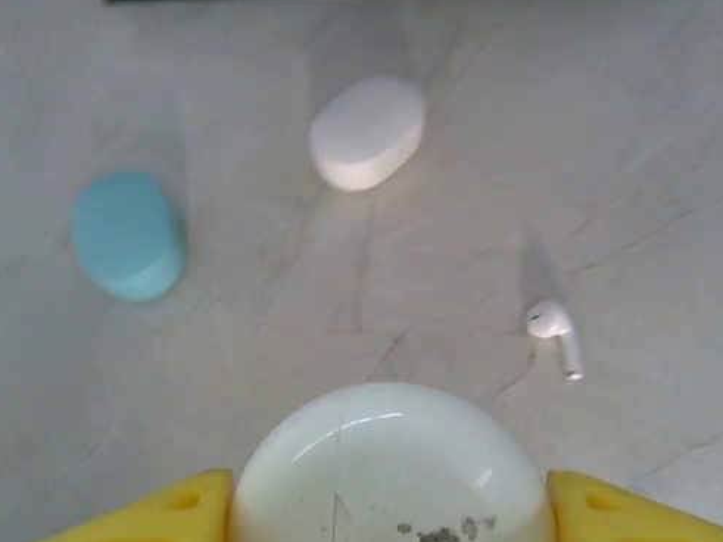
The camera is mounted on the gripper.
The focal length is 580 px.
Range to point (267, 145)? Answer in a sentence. From where the picture was taken, point (267, 145) is about 298 millimetres away.
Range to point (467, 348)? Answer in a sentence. From where the picture was taken, point (467, 348) is about 232 millimetres away.
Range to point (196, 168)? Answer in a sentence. From where the picture was taken, point (196, 168) is about 294 millimetres away.
